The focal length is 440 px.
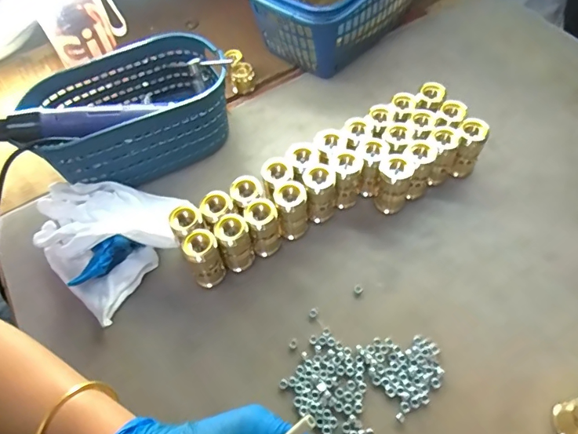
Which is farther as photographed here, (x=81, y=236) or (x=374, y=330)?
(x=81, y=236)

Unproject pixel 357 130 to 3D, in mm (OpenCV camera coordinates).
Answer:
(72, -92, 468)

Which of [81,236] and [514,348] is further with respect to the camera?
[81,236]

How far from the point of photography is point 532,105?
54.4 cm

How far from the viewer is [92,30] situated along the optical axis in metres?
0.526

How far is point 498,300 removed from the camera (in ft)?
1.357

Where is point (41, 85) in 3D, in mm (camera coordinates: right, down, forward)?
(-287, -151, 502)

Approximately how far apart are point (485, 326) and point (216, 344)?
0.819 ft

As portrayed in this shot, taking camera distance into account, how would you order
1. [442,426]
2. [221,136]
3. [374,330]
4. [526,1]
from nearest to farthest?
[442,426]
[374,330]
[221,136]
[526,1]

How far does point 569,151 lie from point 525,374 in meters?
0.270

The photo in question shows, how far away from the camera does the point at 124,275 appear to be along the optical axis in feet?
1.414

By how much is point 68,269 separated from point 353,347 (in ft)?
0.980

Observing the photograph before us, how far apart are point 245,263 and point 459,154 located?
25.3cm

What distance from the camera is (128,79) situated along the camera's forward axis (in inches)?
21.65

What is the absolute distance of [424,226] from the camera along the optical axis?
1.523ft

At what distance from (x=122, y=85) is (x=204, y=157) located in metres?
0.145

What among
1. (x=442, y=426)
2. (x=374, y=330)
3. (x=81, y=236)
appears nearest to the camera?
(x=442, y=426)

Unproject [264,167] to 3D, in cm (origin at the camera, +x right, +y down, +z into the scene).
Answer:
(-2.5, -5.0, 44.5)

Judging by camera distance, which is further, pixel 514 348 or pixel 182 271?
pixel 182 271

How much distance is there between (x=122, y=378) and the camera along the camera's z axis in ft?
1.286

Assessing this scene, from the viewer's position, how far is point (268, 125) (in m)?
0.553

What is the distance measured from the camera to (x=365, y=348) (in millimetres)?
391

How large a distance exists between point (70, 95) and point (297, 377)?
0.422 m
